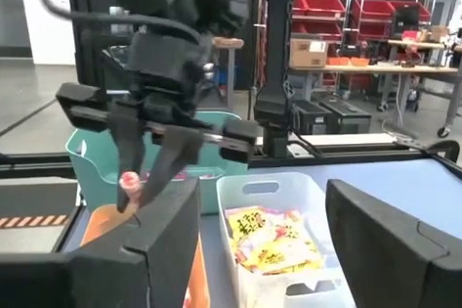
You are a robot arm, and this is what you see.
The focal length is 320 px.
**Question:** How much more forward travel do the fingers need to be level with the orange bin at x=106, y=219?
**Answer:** 9.2 inches.

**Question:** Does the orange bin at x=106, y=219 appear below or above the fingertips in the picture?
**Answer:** Below.

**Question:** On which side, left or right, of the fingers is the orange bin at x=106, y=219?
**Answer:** Left.

